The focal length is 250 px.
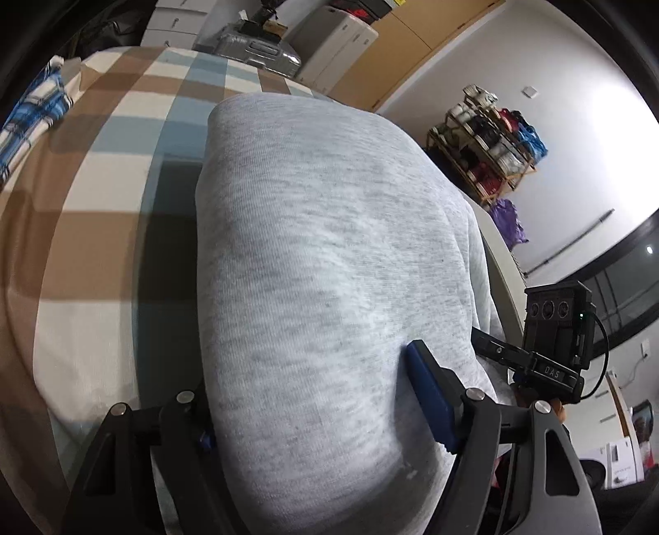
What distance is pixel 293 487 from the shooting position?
6.5 centimetres

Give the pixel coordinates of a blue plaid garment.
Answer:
[33,110]

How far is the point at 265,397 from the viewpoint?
0.07 meters

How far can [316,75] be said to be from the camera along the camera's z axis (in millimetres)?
1248

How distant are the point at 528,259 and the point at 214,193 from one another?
5.411 feet

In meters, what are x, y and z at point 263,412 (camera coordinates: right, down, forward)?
(-0.020, 0.042, 0.070)

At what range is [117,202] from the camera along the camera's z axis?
125mm

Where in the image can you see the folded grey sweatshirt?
(330, 263)

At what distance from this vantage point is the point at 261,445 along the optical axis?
0.220ft

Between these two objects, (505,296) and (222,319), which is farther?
(505,296)

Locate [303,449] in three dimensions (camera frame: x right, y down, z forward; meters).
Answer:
(-0.008, 0.057, 0.071)

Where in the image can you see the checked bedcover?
(103,172)

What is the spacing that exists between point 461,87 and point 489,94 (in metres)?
0.55

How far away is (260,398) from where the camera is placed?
7.2 centimetres

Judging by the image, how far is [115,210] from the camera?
123 millimetres

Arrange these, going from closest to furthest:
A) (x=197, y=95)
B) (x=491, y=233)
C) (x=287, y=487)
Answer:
(x=287, y=487) < (x=197, y=95) < (x=491, y=233)

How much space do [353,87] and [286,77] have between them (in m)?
1.03

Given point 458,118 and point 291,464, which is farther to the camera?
point 458,118

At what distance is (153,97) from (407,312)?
329 mm

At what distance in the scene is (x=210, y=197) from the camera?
98 millimetres
